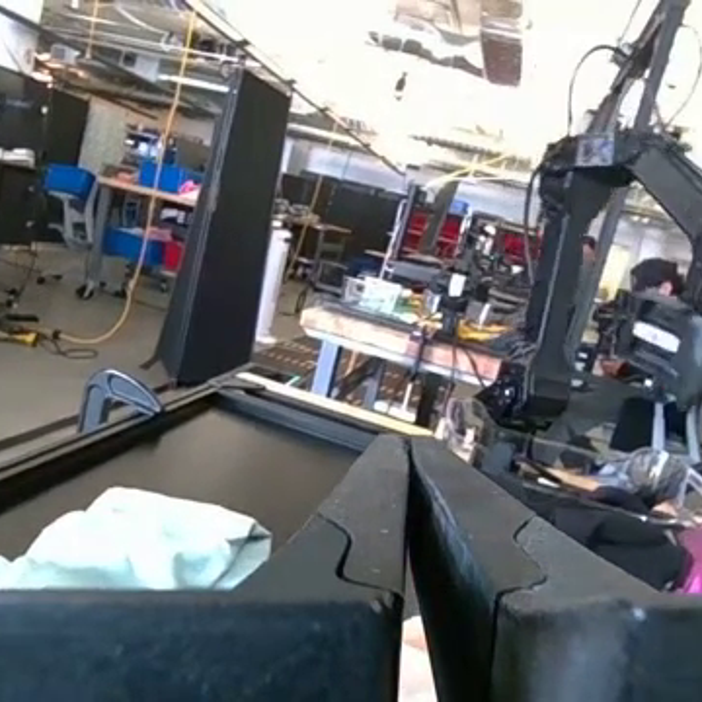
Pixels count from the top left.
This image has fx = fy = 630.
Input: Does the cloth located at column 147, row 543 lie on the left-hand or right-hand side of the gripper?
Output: From what I can see, left.
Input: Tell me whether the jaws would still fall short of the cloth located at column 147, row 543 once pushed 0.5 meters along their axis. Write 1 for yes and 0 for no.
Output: 0
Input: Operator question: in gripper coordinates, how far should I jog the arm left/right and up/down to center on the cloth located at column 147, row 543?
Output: Move the gripper 0.150 meters to the left and 0.207 meters down.
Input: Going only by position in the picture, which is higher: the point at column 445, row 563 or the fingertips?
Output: The fingertips are higher in the picture.
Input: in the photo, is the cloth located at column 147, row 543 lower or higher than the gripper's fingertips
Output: The cloth located at column 147, row 543 is lower in the photo.
